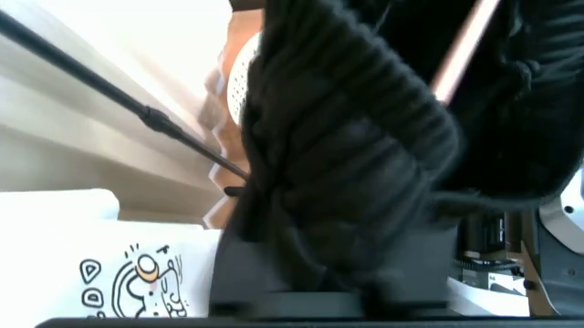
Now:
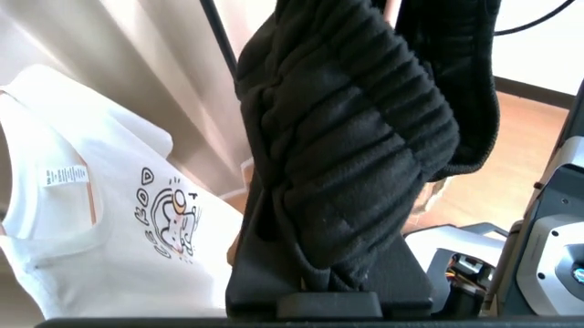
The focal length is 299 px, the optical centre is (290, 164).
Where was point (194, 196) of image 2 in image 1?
[165, 249]
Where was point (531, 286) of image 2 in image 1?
[562, 224]
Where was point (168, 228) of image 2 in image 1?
[144, 306]
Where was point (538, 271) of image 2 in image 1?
[564, 204]
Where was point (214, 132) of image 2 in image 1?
[161, 159]
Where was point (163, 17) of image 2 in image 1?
[22, 67]
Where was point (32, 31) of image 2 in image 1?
out of view
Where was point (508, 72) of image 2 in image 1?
out of view
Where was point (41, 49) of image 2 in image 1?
out of view
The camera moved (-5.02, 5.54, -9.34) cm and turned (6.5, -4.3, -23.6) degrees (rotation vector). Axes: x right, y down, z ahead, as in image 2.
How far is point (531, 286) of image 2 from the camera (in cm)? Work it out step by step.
In image 1: (562, 224)
Lens distortion: small
Corrected for the turn = (562, 224) rotated by (-6.5, 4.3, 23.6) degrees = (560, 389)
Disparity in y = 389 - 286 = 103 px
Pixels from centre = 389 - 164 = 225 px
Depth = (focal length * move down - pixels from centre * move ahead) / disparity = (299 * 5.54 - 225 * (-9.34)) / 103 = (1656.46 - (-2101.5)) / 103 = 3757.96 / 103 = 36.5 cm
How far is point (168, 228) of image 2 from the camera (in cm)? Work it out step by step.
In image 1: (144, 306)
Lens distortion: small
Corrected for the turn = (144, 306) rotated by (-6.5, 4.3, 23.6) degrees = (113, 274)
Disparity in x = 113 - 168 = -55 px
Pixels from centre = 113 - 290 = -177 px
Depth = (focal length * move right - pixels from centre * move ahead) / disparity = (299 * (-5.02) - (-177) * (-9.34)) / (-55) = (-1500.98 - 1653.18) / (-55) = -3154.16 / (-55) = 57.3 cm
